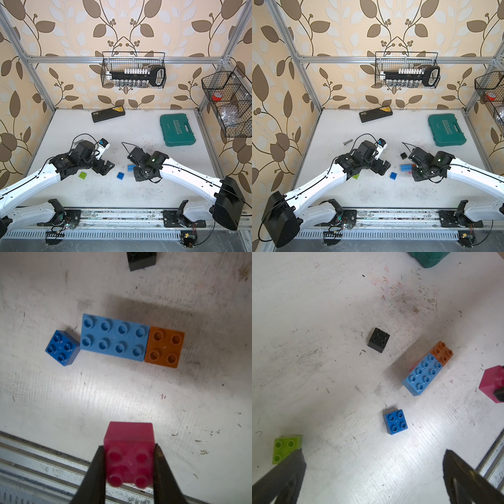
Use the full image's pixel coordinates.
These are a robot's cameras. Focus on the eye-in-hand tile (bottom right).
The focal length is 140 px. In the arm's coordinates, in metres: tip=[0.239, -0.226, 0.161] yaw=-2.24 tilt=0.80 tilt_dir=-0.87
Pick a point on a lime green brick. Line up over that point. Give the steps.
Lime green brick: pixel (284, 448)
Going straight down, the gripper lands at: (355, 438)
Error right in the picture ≈ -0.102 m
Error up in the picture ≈ -0.008 m
Picture right, in the arm's axes = (cos(yaw), sin(yaw)) = (cos(-2.24), sin(-2.24)) = (-0.620, -0.784)
Picture up, in the arm's axes = (-sin(yaw), cos(yaw)) = (0.784, -0.620)
Move = error right × picture right + error up × picture up = -0.102 × (-0.620, -0.784) + (-0.008) × (0.784, -0.620) = (0.057, 0.085) m
Goal = tip + move = (0.239, -0.226) + (0.057, 0.085) = (0.296, -0.141) m
Length of the move = √(0.057² + 0.085²) = 0.102 m
Lined up to begin with (within 0.02 m)? 0.102 ≥ 0.02, so no
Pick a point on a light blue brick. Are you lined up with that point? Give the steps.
Light blue brick: pixel (423, 374)
Going straight down, the gripper lands at: (355, 438)
Error right in the picture ≈ 0.095 m
Error up in the picture ≈ 0.089 m
Picture right, in the arm's axes = (cos(yaw), sin(yaw)) = (cos(-2.24), sin(-2.24)) = (-0.620, -0.784)
Picture up, in the arm's axes = (-sin(yaw), cos(yaw)) = (0.784, -0.620)
Move = error right × picture right + error up × picture up = 0.095 × (-0.620, -0.784) + 0.089 × (0.784, -0.620) = (0.011, -0.130) m
Goal = tip + move = (0.239, -0.226) + (0.011, -0.130) = (0.250, -0.356) m
Length of the move = √(0.011² + (-0.130)²) = 0.130 m
Lined up (within 0.02 m)? 0.130 ≥ 0.02, so no
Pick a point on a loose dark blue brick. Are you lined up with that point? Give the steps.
Loose dark blue brick: pixel (395, 422)
Going straight down, the gripper lands at: (355, 438)
Error right in the picture ≈ 0.063 m
Error up in the picture ≈ 0.024 m
Picture right, in the arm's axes = (cos(yaw), sin(yaw)) = (cos(-2.24), sin(-2.24)) = (-0.620, -0.784)
Picture up, in the arm's axes = (-sin(yaw), cos(yaw)) = (0.784, -0.620)
Move = error right × picture right + error up × picture up = 0.063 × (-0.620, -0.784) + 0.024 × (0.784, -0.620) = (-0.020, -0.064) m
Goal = tip + move = (0.239, -0.226) + (-0.020, -0.064) = (0.219, -0.290) m
Length of the move = √((-0.020)² + (-0.064)²) = 0.067 m
Lined up (within 0.02 m)? 0.067 ≥ 0.02, so no
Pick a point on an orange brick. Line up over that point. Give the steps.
Orange brick: pixel (441, 353)
Going straight down, the gripper lands at: (355, 438)
Error right in the picture ≈ 0.133 m
Error up in the picture ≈ 0.127 m
Picture right, in the arm's axes = (cos(yaw), sin(yaw)) = (cos(-2.24), sin(-2.24)) = (-0.620, -0.784)
Picture up, in the arm's axes = (-sin(yaw), cos(yaw)) = (0.784, -0.620)
Move = error right × picture right + error up × picture up = 0.133 × (-0.620, -0.784) + 0.127 × (0.784, -0.620) = (0.017, -0.183) m
Goal = tip + move = (0.239, -0.226) + (0.017, -0.183) = (0.256, -0.409) m
Length of the move = √(0.017² + (-0.183)²) = 0.184 m
Lined up to begin with (within 0.02 m)? 0.184 ≥ 0.02, so no
